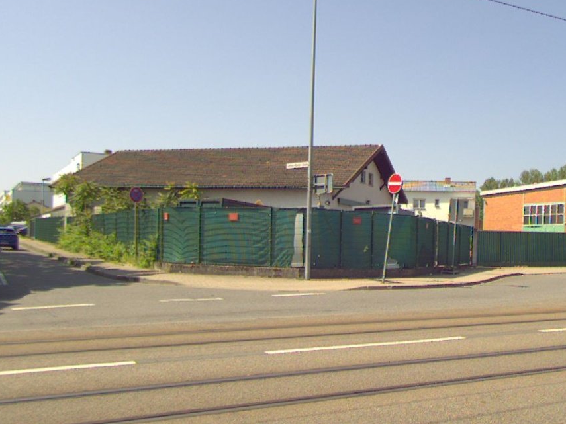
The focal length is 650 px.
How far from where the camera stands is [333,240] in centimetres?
2151

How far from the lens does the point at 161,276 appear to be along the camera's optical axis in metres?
19.3

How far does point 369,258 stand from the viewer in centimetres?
2208

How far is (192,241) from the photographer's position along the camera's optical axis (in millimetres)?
22154

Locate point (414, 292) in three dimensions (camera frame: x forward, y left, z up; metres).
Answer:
(16.36, -3.38, -1.96)

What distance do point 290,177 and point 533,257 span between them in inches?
580

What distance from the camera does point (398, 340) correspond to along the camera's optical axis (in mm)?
7978

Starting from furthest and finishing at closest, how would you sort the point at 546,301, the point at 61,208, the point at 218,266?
the point at 61,208 > the point at 218,266 > the point at 546,301

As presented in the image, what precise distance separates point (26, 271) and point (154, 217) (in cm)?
505

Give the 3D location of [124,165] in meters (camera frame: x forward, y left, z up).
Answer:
(47.43, 10.98, 3.16)

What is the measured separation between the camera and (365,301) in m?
14.0

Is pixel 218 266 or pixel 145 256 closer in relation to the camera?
pixel 218 266

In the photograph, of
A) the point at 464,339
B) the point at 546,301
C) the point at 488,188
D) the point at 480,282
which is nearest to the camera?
the point at 464,339

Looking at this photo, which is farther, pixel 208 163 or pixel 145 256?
pixel 208 163

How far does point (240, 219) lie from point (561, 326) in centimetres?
1335

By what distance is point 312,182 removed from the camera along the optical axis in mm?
20572

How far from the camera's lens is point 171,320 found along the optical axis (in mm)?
9859

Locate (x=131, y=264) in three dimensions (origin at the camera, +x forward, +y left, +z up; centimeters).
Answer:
(2273, 506, -172)

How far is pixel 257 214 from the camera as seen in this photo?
21.4 m

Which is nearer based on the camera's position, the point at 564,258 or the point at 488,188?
the point at 564,258

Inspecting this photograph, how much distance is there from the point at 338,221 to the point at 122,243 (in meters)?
11.3

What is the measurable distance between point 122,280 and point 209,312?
697 cm

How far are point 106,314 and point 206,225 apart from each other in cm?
1051
